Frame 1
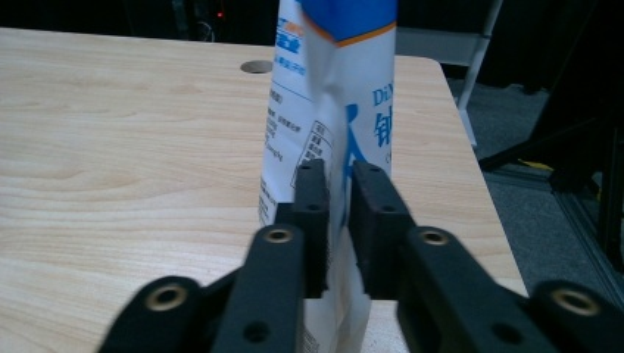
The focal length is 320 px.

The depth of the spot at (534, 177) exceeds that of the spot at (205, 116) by 87.0 cm.
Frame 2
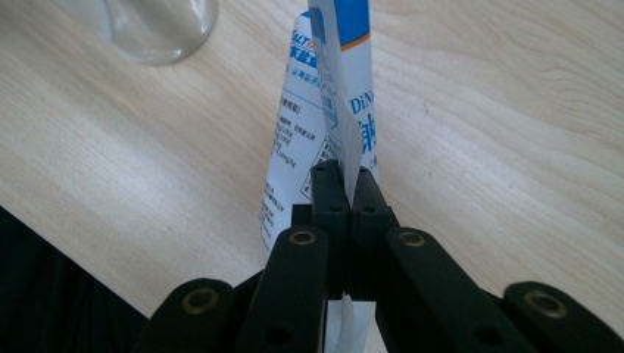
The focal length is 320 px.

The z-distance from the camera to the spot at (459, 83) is 21.2 cm.
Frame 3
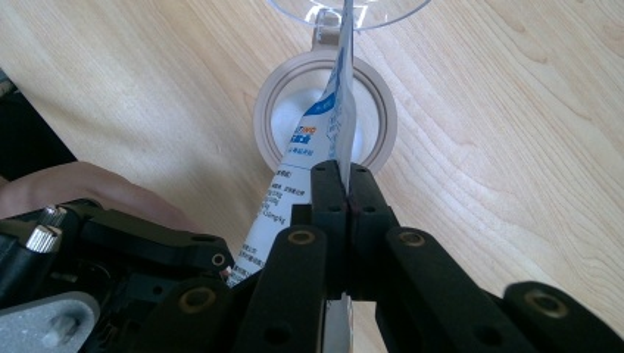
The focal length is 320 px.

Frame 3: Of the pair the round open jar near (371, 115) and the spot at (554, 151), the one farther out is the spot at (554, 151).
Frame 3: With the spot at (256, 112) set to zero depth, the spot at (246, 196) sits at 9.3 cm.
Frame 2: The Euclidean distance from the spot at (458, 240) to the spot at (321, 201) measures 15.6 cm.
